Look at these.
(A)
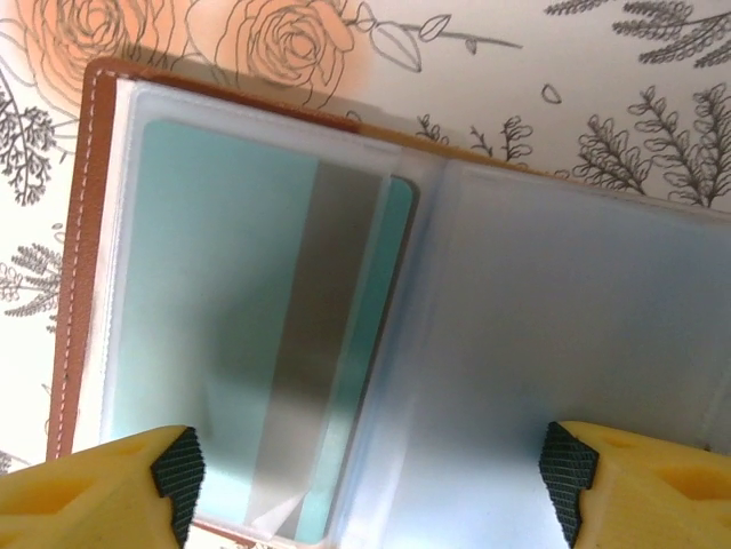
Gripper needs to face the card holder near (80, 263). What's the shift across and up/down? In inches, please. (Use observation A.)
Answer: Slide 2.7 inches to the left and 1.2 inches up.
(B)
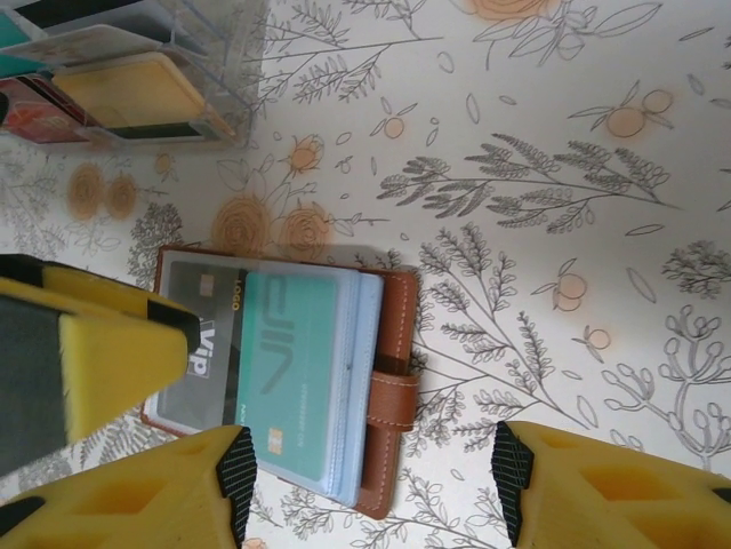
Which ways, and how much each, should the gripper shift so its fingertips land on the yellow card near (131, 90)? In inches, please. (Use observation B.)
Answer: 4.5 inches to the left, 2.4 inches up and 6.3 inches forward to get there.
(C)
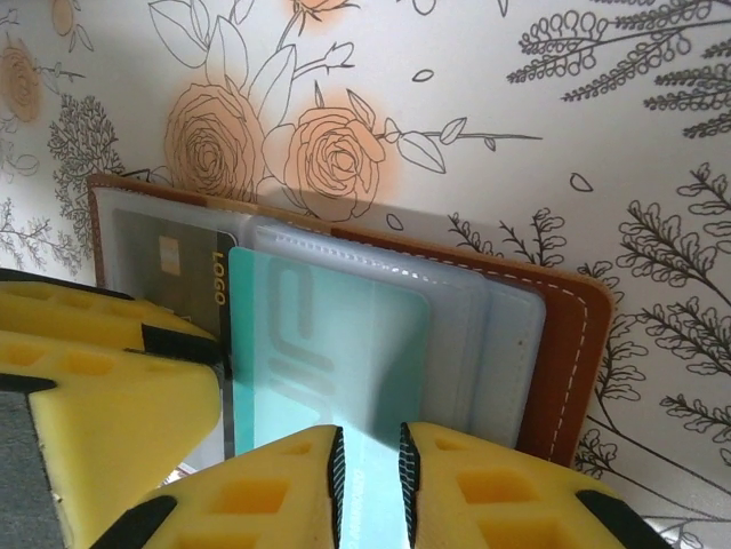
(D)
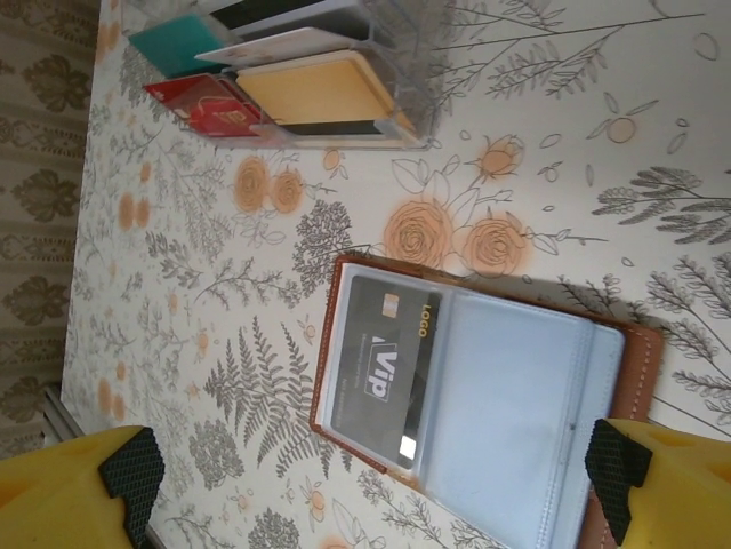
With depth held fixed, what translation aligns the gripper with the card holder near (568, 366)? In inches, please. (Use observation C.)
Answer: Move the gripper 1.4 inches to the right and 0.8 inches up.
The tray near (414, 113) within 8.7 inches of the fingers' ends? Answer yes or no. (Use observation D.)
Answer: yes
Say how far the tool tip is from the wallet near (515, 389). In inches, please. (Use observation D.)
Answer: I estimate 3.8 inches.
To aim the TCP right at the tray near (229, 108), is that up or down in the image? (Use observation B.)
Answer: Camera frame says up.
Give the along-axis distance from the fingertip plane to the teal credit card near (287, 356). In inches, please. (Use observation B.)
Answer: That'd be 3.9 inches.
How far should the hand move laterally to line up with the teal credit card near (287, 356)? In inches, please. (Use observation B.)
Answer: Something like 1.5 inches to the left.
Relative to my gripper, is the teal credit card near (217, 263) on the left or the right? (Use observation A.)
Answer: Confirmed: left.
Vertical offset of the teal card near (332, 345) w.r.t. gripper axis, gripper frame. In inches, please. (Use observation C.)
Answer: 0.6 inches up in the wrist view.
